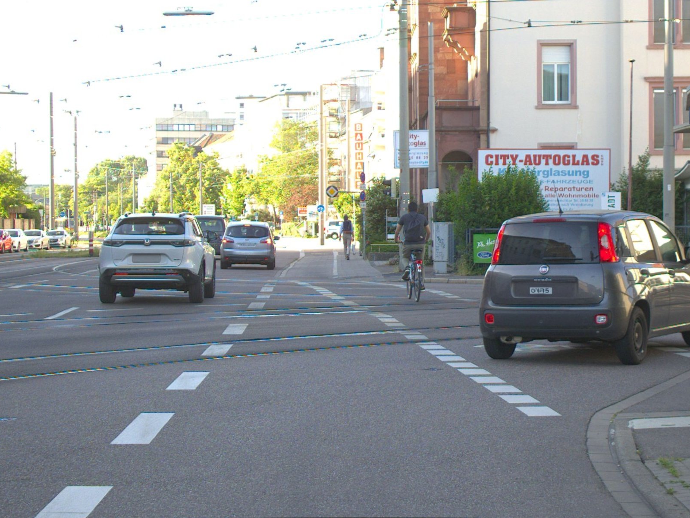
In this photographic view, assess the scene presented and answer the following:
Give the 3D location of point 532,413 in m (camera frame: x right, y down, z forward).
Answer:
(1.41, 1.15, 11.12)

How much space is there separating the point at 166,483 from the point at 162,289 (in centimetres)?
1733

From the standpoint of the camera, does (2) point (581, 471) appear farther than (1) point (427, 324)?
No

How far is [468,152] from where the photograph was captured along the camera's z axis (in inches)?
2398

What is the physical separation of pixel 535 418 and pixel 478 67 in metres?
50.9

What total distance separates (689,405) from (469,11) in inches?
1846

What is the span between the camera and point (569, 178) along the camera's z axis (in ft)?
158

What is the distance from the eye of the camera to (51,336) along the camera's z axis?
18.5 metres

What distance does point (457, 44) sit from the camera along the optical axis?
6077 centimetres

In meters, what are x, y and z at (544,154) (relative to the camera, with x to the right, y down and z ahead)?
(6.52, -3.38, 48.26)

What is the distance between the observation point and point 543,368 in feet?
47.9

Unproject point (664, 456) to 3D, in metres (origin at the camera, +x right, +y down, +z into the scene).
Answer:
(1.95, 1.20, 9.00)

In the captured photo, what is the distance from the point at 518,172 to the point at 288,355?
24.4m

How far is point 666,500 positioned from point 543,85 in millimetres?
48607

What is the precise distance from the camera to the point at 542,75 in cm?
5532

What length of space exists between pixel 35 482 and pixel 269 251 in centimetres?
4113

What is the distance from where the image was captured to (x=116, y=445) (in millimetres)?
9709

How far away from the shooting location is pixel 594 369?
1436cm

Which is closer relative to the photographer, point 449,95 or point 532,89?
point 532,89

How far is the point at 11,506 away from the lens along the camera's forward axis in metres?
7.59

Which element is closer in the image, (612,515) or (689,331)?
(612,515)

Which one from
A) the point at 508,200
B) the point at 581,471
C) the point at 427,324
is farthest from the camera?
the point at 508,200

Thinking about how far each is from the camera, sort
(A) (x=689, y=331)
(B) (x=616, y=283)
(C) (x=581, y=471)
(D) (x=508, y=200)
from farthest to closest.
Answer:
1. (D) (x=508, y=200)
2. (A) (x=689, y=331)
3. (B) (x=616, y=283)
4. (C) (x=581, y=471)
